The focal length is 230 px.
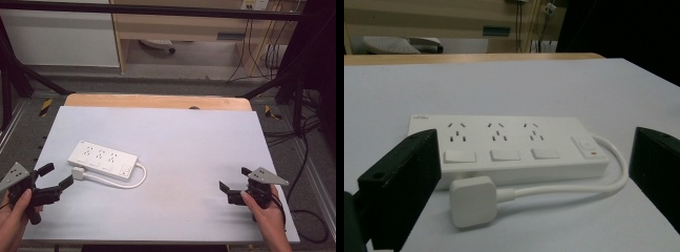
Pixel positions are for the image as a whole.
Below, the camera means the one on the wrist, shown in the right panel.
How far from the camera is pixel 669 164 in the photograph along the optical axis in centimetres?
7.9

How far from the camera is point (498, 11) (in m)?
1.498

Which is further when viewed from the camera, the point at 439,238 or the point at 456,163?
the point at 456,163

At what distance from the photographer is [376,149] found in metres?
0.232

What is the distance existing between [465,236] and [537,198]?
0.078 metres

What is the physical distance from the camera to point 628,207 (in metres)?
0.236

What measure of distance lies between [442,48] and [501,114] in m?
1.821

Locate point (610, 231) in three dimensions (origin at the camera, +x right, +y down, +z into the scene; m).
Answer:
(0.091, 0.097, 0.209)

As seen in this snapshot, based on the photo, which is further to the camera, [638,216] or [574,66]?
[574,66]

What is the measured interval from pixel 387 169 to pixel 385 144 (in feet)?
0.651

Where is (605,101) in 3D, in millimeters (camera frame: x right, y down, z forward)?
(180, -47, 438)

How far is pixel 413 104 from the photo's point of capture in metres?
0.307

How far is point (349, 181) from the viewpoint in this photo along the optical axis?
19.7cm

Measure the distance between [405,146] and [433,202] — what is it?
0.447 feet

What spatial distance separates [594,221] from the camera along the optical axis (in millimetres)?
215

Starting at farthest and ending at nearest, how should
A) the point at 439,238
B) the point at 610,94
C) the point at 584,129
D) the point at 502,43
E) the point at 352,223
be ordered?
the point at 502,43 → the point at 610,94 → the point at 584,129 → the point at 439,238 → the point at 352,223

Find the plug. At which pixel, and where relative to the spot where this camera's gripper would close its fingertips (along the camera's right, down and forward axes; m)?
[472, 201], offset (-0.040, 0.051, 0.065)

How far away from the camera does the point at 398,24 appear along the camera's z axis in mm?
1277
